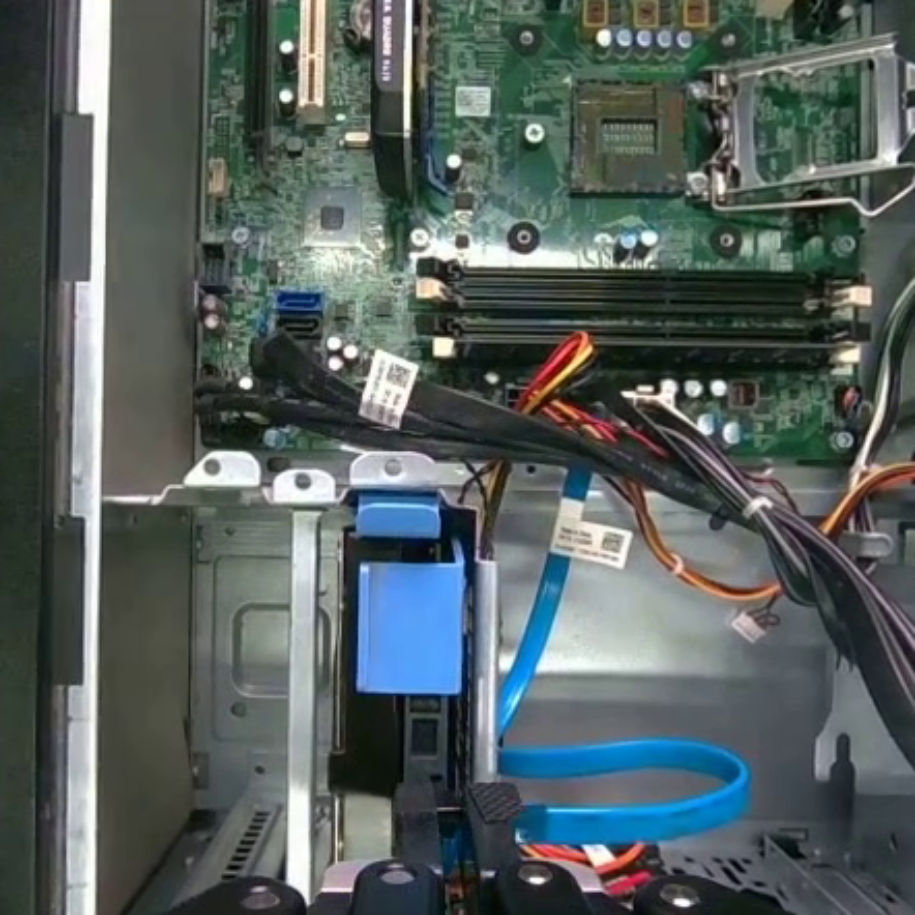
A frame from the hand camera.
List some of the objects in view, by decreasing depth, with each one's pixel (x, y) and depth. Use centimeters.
- green motherboard: [551, 135]; 30.4 cm
- blue flat cable: [644, 822]; 16.6 cm
- blue plastic latch: [410, 615]; 16.4 cm
- blue plastic latch: [381, 514]; 15.9 cm

